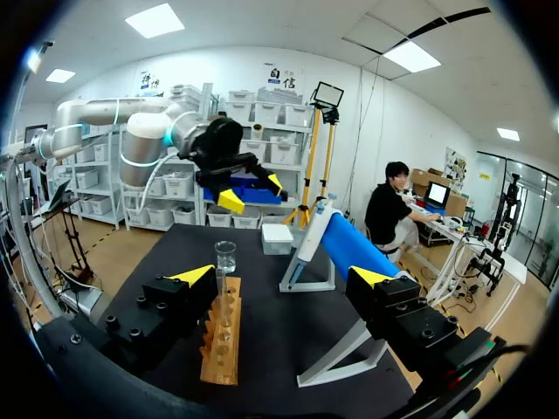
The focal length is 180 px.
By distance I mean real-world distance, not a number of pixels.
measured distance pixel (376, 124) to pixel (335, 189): 1.25 metres
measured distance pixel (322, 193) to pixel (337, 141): 0.84 metres
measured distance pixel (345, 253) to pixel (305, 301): 0.26 metres
